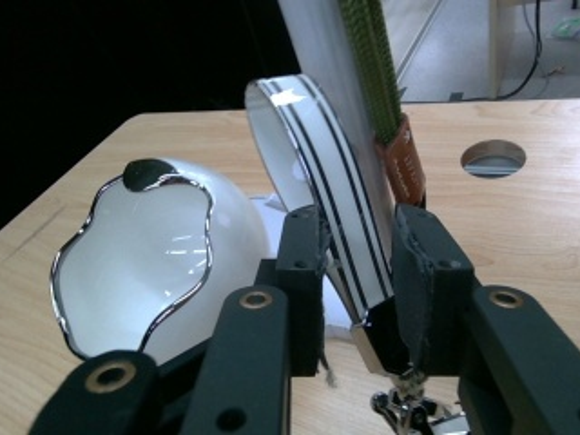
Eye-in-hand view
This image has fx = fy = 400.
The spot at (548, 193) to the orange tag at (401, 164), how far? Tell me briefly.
approx 18.8 cm
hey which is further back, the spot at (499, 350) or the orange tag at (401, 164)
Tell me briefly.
Probably the orange tag at (401, 164).
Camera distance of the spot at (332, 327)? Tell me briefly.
24.2 cm from the camera.
